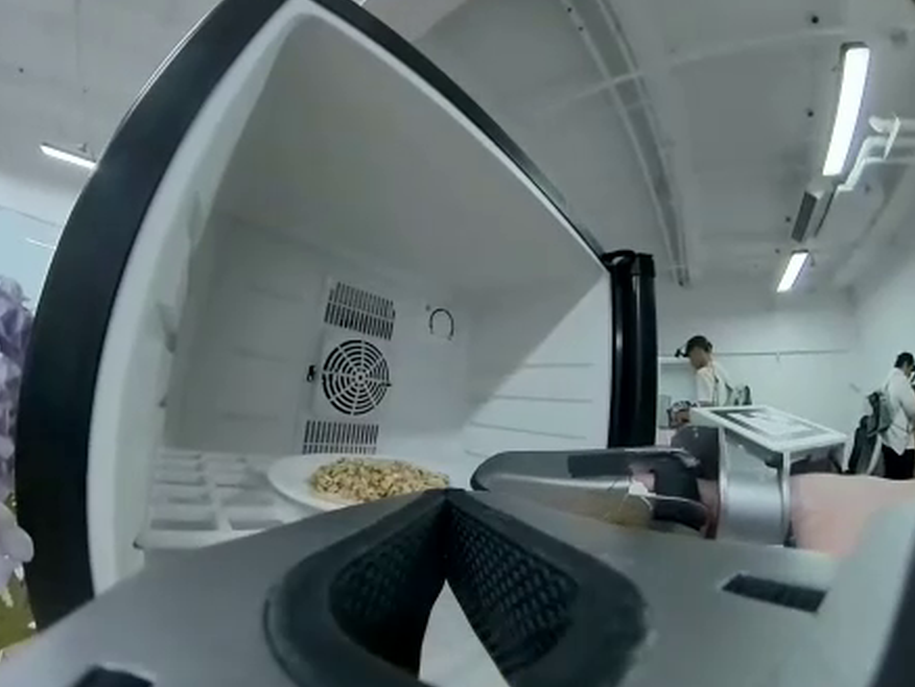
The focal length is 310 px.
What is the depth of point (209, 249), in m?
0.236
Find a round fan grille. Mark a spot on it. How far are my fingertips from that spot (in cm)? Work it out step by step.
Where the fingertips would meet: at (456, 486), depth: about 11.0 cm
Round fan grille: at (356, 376), depth: about 32.1 cm
Forward = object depth - fingertip depth = 32.1 - 11.0 = 21.1 cm
Right of the fingertips: about -9.0 cm
Down from the fingertips: about -1.6 cm
Distance = sqrt(forward^2 + right^2 + down^2) = sqrt(21.1^2 + (-9.0)^2 + (-1.6)^2) = 23.0 cm
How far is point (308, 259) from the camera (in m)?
0.300
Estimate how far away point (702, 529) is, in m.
0.089
